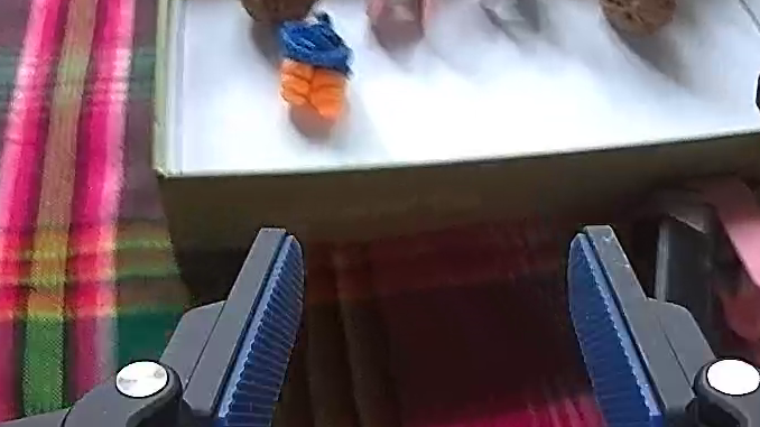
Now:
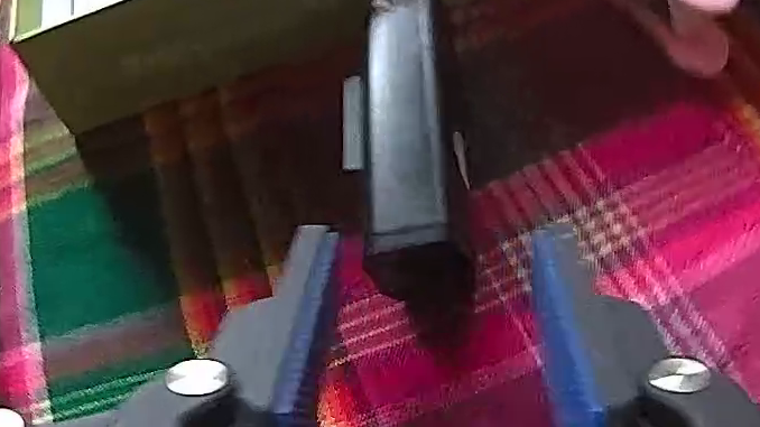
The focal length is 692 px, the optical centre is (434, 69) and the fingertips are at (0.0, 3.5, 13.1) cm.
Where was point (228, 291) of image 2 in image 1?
out of view
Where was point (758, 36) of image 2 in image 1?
out of view
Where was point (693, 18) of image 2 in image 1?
[755, 294]
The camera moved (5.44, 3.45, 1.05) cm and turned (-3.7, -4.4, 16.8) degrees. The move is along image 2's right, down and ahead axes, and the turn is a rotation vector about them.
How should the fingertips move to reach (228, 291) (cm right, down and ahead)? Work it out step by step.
Same point in image 1: out of view, so can't triangulate
Estimated depth ≈ 13.5 cm
Right of the camera ≈ -4.3 cm
Down from the camera ≈ 4.7 cm
Offset = (right, down, depth) - fingertips = (-4.3, 4.7, 13.5) - (0.0, 3.5, 13.1) = (-4.3, 1.2, 0.4) cm
Is that point where the fingertips would close? maybe
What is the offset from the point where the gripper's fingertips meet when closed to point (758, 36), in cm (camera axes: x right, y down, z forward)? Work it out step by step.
Same point in image 1: out of view, so can't triangulate
Estimated depth ≈ 17.0 cm
Right of the camera ≈ 8.6 cm
Down from the camera ≈ -0.9 cm
Offset = (right, down, depth) - fingertips = (8.6, -0.9, 17.0) - (0.0, 3.5, 13.1) = (8.6, -4.4, 3.9) cm
Is that point where the fingertips would close? no
